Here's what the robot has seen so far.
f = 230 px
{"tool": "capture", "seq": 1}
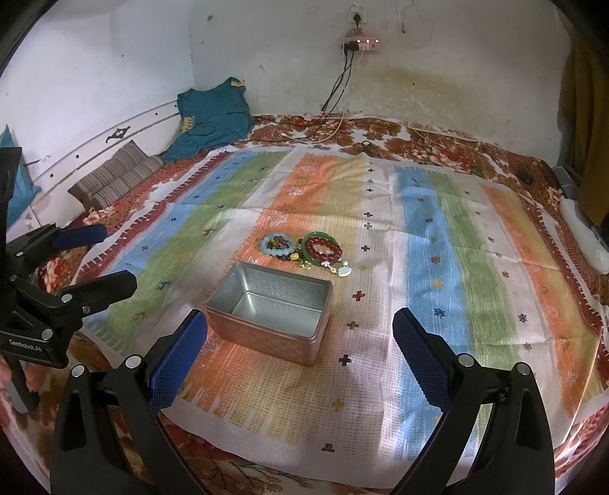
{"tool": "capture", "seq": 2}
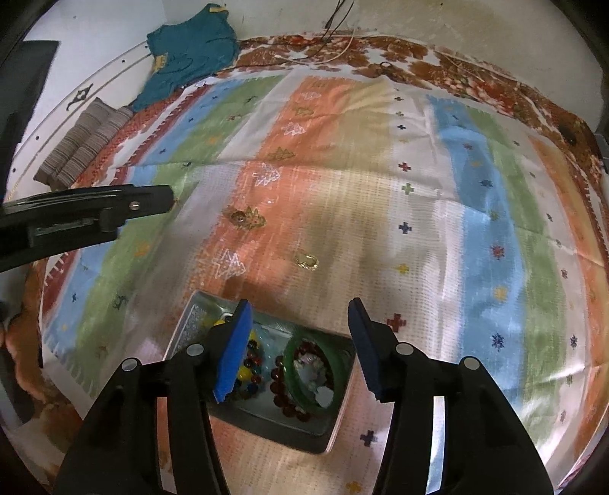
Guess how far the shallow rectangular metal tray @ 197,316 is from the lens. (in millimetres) 184 mm
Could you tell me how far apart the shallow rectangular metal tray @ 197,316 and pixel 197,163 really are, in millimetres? 260 mm
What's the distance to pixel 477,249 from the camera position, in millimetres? 236 mm
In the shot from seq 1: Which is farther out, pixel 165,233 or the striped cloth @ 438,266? pixel 165,233
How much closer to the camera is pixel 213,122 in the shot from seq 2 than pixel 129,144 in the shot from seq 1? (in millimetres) 344 mm
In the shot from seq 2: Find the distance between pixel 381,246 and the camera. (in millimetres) 254 mm
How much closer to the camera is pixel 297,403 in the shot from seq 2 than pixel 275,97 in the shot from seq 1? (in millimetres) 864 mm
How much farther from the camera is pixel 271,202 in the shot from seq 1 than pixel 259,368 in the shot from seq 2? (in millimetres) 359 mm
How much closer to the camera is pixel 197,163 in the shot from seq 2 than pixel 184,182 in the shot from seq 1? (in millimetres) 350 mm
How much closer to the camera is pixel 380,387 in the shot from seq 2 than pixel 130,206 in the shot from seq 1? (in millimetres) 531 mm
